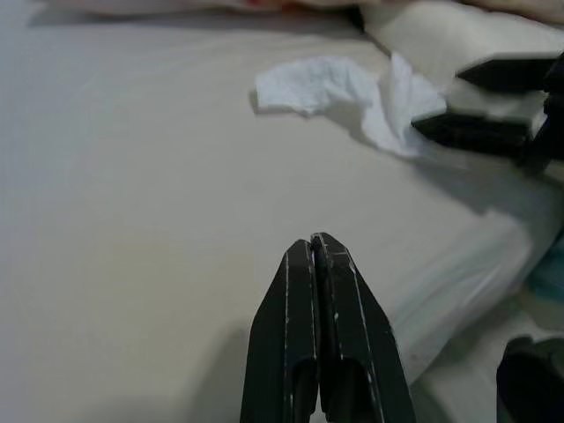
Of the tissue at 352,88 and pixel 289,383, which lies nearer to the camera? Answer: pixel 289,383
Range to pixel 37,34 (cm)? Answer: 36.2
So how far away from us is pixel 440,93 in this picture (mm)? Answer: 305
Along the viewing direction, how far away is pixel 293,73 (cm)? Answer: 28.8
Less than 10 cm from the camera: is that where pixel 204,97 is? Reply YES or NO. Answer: NO
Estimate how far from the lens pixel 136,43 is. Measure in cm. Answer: 35.3
